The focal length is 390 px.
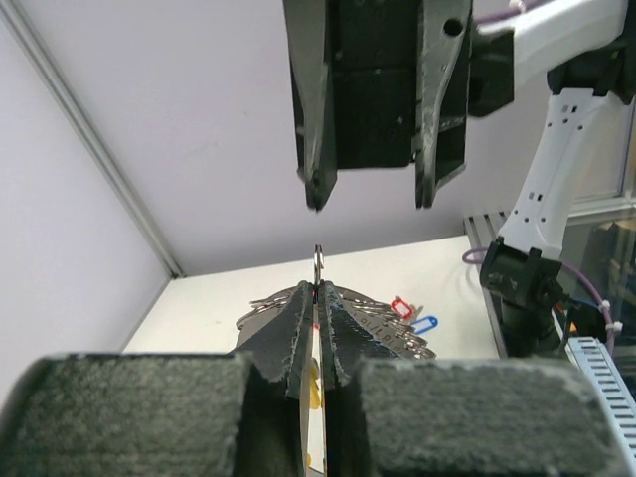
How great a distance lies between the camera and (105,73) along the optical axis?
2.445 ft

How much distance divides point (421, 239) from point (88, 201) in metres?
0.715

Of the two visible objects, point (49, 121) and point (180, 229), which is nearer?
point (49, 121)

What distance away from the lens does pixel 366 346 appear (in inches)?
3.36

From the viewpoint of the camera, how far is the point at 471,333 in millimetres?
575

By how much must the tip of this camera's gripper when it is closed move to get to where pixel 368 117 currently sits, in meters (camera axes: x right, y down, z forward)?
(0.024, -0.079, 0.040)

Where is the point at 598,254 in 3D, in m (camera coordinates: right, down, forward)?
(0.495, 0.022, 0.681)

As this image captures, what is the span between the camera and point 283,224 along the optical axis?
2.922 ft

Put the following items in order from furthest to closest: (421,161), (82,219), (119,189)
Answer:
1. (119,189)
2. (82,219)
3. (421,161)

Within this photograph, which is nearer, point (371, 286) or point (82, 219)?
point (371, 286)

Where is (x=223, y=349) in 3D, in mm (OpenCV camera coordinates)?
(-20, 23, 83)

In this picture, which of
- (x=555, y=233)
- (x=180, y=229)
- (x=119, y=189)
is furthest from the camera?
(x=180, y=229)

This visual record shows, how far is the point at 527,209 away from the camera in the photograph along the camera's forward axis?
0.466m

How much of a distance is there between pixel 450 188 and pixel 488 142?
0.364 ft

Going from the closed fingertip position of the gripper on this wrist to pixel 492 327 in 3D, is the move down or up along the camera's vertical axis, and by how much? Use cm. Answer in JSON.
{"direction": "down", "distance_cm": 10.7}

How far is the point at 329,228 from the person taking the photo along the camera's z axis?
34.55 inches

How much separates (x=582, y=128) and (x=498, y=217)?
0.378 meters

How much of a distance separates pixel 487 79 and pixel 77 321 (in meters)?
0.790

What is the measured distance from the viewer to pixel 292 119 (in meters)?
0.744

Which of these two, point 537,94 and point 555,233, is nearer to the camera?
point 555,233

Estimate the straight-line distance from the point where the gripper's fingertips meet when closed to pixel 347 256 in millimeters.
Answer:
678

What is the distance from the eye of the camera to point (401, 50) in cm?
17.3

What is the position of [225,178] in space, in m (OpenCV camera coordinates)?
(-0.202, -0.139, 0.844)

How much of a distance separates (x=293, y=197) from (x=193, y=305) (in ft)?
1.059

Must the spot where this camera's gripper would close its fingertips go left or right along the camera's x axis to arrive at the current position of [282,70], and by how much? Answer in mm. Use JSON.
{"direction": "left", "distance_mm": 64}

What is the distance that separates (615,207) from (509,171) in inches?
7.69

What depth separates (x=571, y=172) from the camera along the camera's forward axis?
43.3 centimetres
